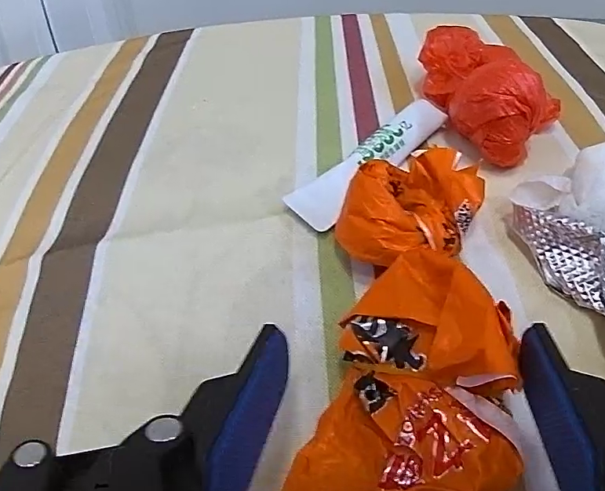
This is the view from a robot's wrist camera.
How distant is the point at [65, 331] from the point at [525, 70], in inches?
About 8.5 in.
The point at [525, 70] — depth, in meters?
It's about 0.180 m away.
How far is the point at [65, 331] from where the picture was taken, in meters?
The camera is 0.173 m from the point at [65, 331].
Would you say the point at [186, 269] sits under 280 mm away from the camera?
yes
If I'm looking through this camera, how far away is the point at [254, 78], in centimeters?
Looks like 28.0 cm.
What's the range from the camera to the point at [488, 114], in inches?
Roughly 7.2 in.
